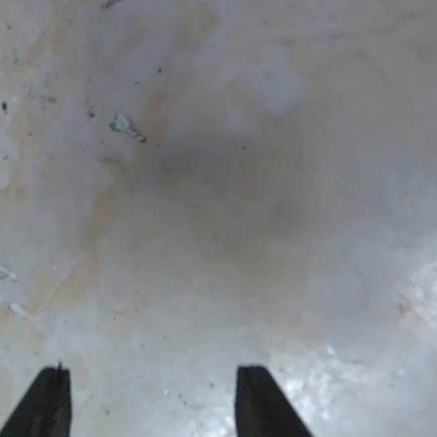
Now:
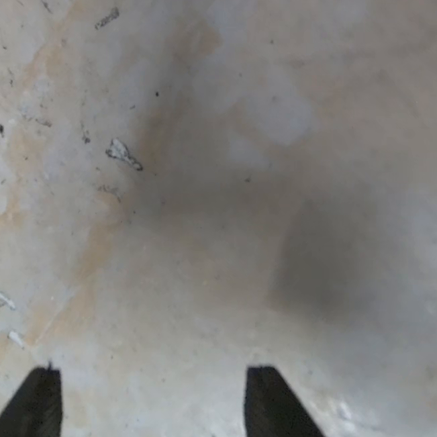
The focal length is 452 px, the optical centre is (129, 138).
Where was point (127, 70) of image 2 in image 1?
[131, 49]
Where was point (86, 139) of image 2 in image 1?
[91, 114]
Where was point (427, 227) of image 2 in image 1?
[399, 182]
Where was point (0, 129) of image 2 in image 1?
[3, 107]
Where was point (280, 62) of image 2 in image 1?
[273, 41]
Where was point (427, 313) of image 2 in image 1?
[399, 257]
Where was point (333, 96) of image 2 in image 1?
[319, 71]
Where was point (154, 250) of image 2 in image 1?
[156, 216]
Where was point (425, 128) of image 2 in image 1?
[397, 97]
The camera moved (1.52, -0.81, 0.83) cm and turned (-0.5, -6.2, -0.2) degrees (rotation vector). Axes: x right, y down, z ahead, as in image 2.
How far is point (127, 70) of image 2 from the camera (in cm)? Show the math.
In image 1: (131, 49)
Lens distortion: small, but non-square pixels can throw off triangulation
Depth by eye ≈ 12.0 cm
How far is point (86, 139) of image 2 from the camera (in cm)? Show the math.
In image 1: (91, 114)
Lens distortion: small
Without the rotation = (91, 114) rotated by (0.5, 6.2, 0.2) degrees = (140, 110)
Shift in x = 140 - 86 = 54 px
Pixels from centre = 140 - 129 = 11 px
Depth = (focal length × move right - pixels from centre × move ahead) / shift = (452 × 1.52 - 11 × 0.83) / 54 = (687.04 - 9.13) / 54 = 677.91 / 54 = 12.6 cm
